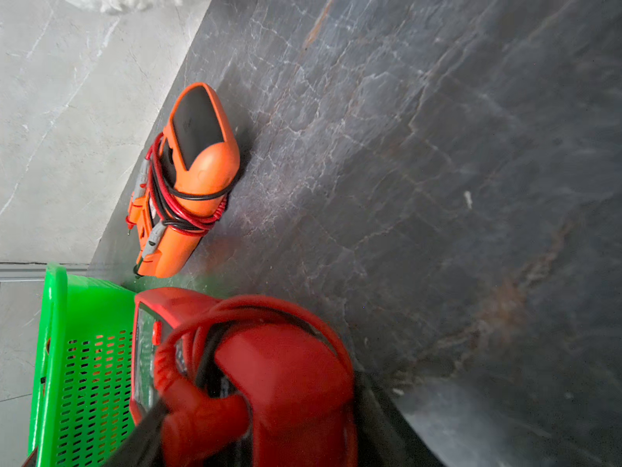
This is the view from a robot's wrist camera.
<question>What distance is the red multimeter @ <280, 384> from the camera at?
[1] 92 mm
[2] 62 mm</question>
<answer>[2] 62 mm</answer>
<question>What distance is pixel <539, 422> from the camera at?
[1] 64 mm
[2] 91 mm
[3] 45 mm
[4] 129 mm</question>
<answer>[2] 91 mm</answer>
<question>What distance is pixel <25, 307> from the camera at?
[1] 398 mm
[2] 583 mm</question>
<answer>[2] 583 mm</answer>
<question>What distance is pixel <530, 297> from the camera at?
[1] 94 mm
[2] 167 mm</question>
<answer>[1] 94 mm</answer>
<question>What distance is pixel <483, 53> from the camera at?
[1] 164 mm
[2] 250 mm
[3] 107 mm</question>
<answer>[3] 107 mm</answer>
